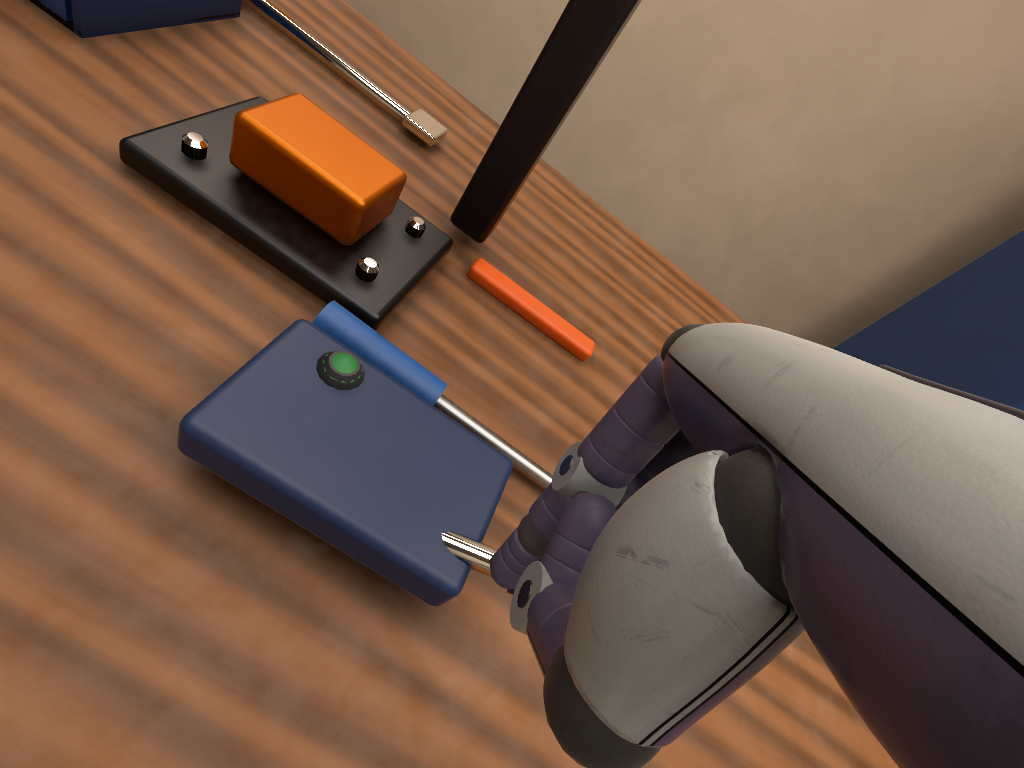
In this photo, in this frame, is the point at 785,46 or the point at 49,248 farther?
the point at 785,46

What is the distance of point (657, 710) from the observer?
3.24 inches

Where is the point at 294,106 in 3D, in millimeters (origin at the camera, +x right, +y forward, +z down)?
(-199, 459, -254)

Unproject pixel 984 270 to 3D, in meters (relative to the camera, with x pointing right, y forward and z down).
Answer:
(1.722, 1.825, -0.414)

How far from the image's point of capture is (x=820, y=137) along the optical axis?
2130 millimetres

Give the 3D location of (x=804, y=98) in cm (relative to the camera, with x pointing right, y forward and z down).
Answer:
(120.6, 206.5, -117.7)

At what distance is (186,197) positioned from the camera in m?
0.43

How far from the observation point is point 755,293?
263.8 centimetres

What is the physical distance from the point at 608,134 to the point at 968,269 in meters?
1.55

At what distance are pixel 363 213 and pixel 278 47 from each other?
40.0cm

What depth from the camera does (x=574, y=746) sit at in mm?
91

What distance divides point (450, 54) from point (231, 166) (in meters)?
2.35

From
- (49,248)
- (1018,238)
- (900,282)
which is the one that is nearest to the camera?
(49,248)

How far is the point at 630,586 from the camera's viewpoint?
0.08 m

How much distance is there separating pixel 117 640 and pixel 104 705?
30 mm

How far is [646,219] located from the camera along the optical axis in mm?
2575

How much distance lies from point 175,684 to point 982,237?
119.35 inches

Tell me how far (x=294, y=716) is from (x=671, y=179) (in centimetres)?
259.3

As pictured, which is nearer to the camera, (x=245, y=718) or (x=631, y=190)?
(x=245, y=718)

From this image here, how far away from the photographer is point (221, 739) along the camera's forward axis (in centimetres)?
27.0

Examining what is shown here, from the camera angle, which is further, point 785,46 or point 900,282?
point 900,282

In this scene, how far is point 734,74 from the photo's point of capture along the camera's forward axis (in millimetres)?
2088

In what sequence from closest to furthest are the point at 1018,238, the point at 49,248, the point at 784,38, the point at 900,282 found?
the point at 49,248 → the point at 1018,238 → the point at 784,38 → the point at 900,282
